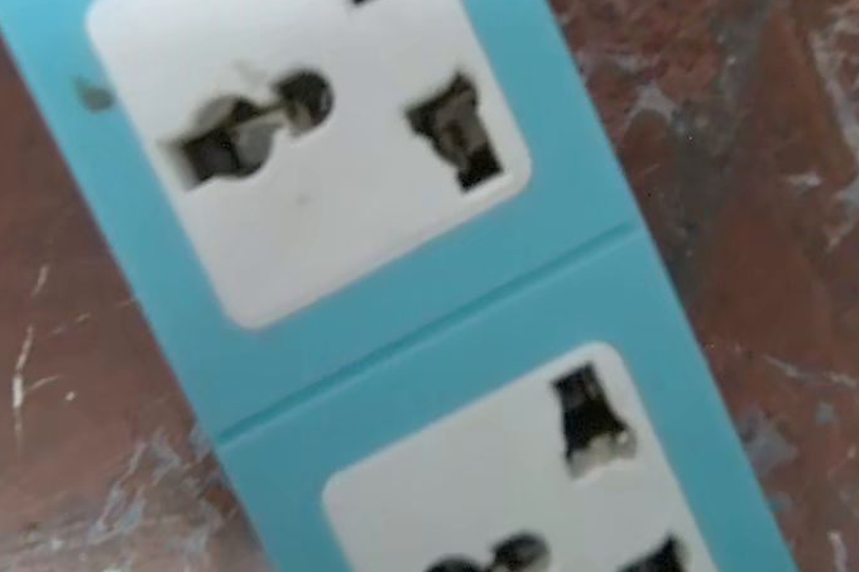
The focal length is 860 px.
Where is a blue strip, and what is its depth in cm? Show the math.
Pixel: (418, 302)
Edges: (184, 392), (632, 193)
Size in the image = √((632 - 184)² + (392 - 193)²) = 490 px
Real size ≈ 4.9 cm
Distance = focal length · real size / size in the image = 860 · 4.9 / 490 = 8.6 cm
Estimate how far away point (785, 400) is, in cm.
11.9
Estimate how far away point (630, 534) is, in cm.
8.9
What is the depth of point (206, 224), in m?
0.085
